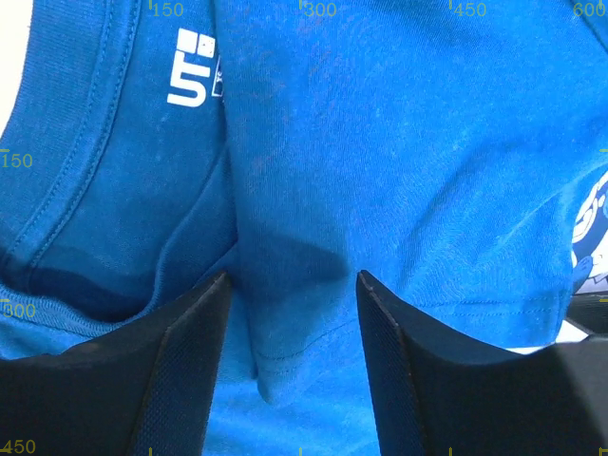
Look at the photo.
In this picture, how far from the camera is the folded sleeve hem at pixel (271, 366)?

Around 15.2 cm

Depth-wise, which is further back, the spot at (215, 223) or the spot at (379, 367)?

The spot at (215, 223)

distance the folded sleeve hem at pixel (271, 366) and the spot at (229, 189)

Around 7.4 cm

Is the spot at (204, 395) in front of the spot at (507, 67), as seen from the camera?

Yep

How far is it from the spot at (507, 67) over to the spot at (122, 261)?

Around 15.7 cm

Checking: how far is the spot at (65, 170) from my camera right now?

Around 11.7 cm

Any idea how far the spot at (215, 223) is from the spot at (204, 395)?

Around 5.8 cm

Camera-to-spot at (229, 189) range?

Around 13.2 cm

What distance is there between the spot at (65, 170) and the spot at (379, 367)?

Around 11.3 cm

